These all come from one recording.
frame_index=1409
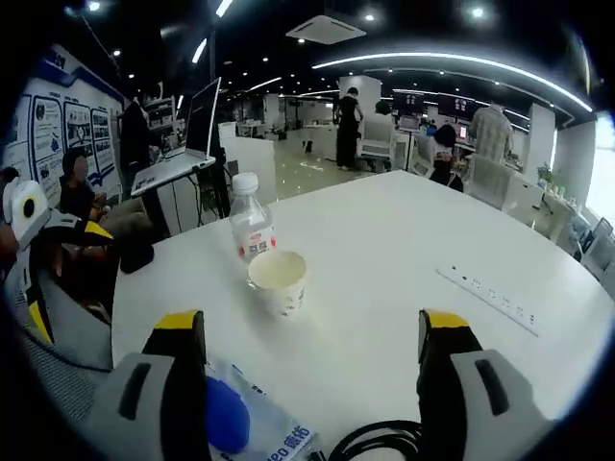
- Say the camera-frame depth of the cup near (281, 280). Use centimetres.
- 22.4 centimetres.
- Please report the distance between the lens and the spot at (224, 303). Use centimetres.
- 27.5 centimetres.
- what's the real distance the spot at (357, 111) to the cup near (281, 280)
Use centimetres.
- 332.8 centimetres.
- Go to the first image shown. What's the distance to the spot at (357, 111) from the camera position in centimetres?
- 283.2 centimetres.
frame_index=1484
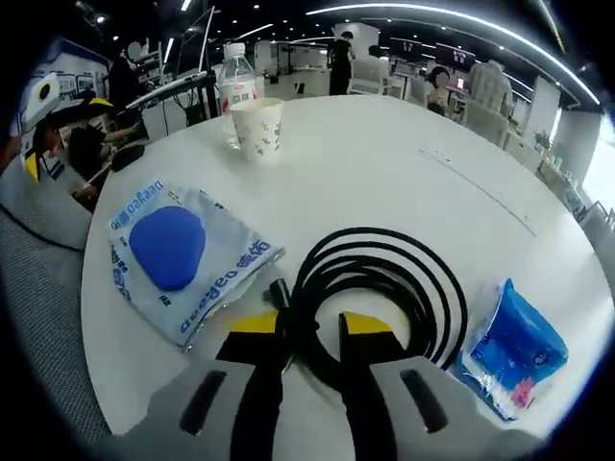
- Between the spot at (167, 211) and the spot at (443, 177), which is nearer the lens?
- The spot at (167, 211).
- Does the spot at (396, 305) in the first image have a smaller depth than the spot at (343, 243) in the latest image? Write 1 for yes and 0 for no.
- 0
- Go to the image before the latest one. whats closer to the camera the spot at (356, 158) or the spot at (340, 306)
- The spot at (340, 306).
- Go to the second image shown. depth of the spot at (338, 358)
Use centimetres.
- 10.6 centimetres.
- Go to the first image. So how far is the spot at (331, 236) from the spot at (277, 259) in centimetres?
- 20.0 centimetres.
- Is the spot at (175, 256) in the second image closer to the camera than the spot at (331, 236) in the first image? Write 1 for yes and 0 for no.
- 1
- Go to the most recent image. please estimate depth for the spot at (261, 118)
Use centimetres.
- 21.6 centimetres.
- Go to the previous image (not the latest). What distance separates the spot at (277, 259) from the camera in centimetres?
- 25.6 centimetres.
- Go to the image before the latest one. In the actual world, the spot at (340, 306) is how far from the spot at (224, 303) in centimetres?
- 17.6 centimetres.
